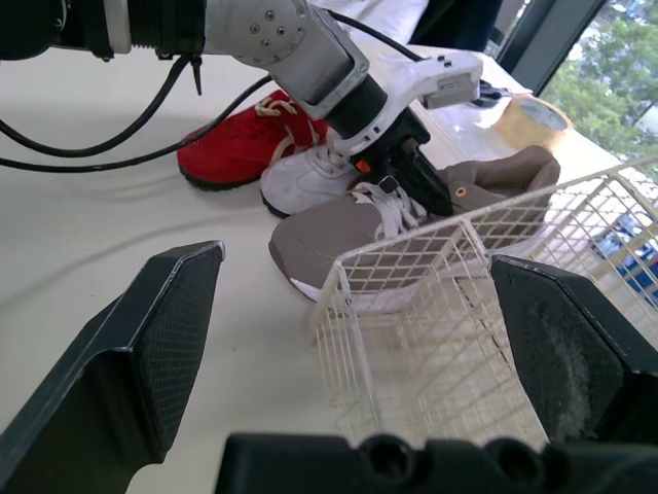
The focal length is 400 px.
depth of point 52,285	0.269 m
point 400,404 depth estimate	0.260 m
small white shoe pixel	308,180
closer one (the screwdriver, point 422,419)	not in view
